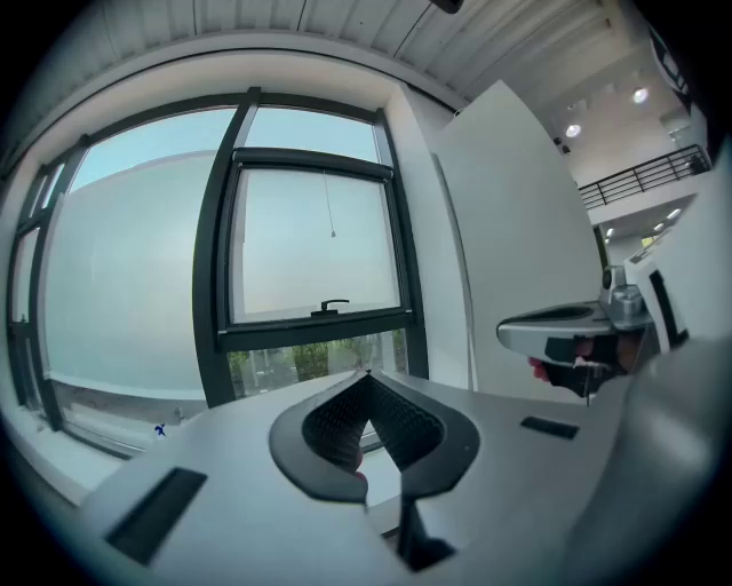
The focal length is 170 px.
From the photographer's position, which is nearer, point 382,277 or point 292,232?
point 292,232

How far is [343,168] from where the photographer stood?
781mm

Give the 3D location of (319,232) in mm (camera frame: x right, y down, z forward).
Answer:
(-228, -277, 783)

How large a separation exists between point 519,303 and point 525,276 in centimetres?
8.3

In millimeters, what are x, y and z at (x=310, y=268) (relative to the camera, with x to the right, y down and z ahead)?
(-256, -101, 750)

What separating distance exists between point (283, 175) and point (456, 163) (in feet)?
2.688

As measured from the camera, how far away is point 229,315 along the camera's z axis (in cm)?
55.7

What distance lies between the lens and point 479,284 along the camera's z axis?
21.46 inches

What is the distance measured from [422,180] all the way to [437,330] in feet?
2.509

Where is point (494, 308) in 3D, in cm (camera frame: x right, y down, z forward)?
(41.7, 5.8, 49.2)

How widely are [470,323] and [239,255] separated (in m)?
0.965

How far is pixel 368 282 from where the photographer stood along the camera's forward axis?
860 mm

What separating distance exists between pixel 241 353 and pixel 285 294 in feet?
1.032

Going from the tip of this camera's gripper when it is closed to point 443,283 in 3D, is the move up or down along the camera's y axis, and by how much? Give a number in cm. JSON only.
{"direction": "up", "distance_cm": 8.7}

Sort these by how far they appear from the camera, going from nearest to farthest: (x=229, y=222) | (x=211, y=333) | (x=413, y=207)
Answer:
(x=211, y=333) < (x=229, y=222) < (x=413, y=207)

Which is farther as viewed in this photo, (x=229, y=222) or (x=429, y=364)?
(x=429, y=364)

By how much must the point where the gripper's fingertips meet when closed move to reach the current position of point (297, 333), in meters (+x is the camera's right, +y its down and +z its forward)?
(-0.282, 0.115, 0.532)

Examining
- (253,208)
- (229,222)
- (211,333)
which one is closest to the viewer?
(211,333)

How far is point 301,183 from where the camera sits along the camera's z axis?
766 millimetres

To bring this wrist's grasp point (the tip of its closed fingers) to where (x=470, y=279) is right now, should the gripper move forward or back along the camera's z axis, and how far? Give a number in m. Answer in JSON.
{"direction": "forward", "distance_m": 0.469}

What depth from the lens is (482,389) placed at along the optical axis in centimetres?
50.7

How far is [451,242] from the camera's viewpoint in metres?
0.665

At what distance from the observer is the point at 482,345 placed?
530mm

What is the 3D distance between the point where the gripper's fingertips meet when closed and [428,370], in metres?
0.832

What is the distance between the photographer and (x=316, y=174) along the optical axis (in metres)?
0.802

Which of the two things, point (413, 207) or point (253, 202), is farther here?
point (413, 207)
